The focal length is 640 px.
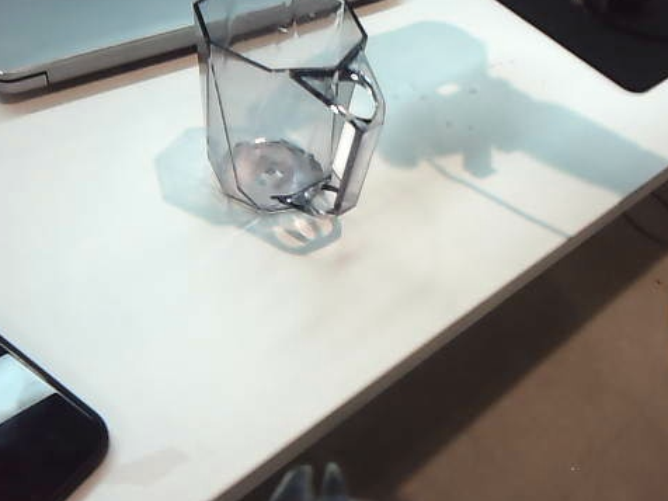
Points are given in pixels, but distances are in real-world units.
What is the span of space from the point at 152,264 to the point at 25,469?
0.11 metres

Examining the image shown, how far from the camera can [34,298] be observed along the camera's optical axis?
0.31 metres

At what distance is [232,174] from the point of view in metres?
0.34

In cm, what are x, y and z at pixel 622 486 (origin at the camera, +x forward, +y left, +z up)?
(107.0, -49.3, -40.4)

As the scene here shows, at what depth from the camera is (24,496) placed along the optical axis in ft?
0.82

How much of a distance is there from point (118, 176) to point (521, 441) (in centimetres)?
93.5

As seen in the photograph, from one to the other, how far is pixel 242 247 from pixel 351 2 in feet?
0.89

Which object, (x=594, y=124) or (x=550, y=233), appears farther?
(x=594, y=124)

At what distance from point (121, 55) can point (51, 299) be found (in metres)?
0.18

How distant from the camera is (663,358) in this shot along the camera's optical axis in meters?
1.25

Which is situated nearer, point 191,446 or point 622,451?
point 191,446

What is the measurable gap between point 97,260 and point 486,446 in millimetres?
908

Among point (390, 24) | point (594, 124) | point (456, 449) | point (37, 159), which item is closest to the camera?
point (37, 159)

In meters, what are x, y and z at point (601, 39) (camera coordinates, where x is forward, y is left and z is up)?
(0.532, -0.230, 0.181)

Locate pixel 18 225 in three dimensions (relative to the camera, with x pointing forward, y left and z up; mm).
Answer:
(335, 158, 13)

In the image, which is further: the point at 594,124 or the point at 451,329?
the point at 594,124

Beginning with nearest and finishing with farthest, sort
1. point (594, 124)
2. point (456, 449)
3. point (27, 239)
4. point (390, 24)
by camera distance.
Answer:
point (27, 239)
point (594, 124)
point (390, 24)
point (456, 449)

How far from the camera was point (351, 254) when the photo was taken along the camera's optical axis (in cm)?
35.1

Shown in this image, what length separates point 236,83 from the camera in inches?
11.57

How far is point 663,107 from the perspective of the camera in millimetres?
485

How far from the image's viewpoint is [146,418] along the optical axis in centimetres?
28.1

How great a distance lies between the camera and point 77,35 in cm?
40.4

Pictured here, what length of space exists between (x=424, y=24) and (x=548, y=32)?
0.359 feet
